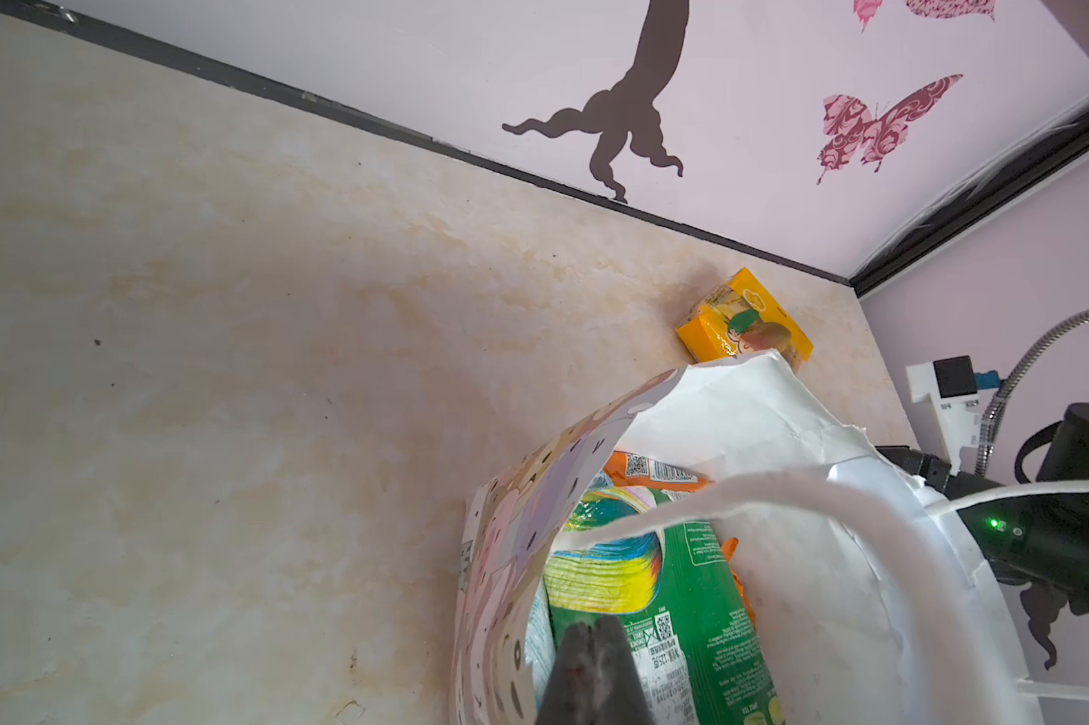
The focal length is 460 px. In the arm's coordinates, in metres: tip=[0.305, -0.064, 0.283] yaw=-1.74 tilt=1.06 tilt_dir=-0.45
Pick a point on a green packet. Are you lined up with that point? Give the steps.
Green packet: at (666, 588)
Spot straight below the gripper: (506, 662)
Error right in the image ≈ 0.088 m
Error up in the image ≈ 0.029 m
Image right, in the arm's axes = (cos(yaw), sin(yaw)) = (cos(-1.74), sin(-1.74)) = (-0.168, -0.986)
Image up, in the arm's axes = (-sin(yaw), cos(yaw)) = (0.986, -0.168)
Move = error right × image right + error up × image up = 0.088 × (-0.168, -0.986) + 0.029 × (0.986, -0.168) = (0.014, -0.092) m
New position = tip + move = (0.305, -0.064) + (0.014, -0.092) = (0.319, -0.156) m
Length of the move = √(0.014² + (-0.092)²) = 0.093 m
Lined up (within 0.02 m)? 0.093 ≥ 0.02, so no
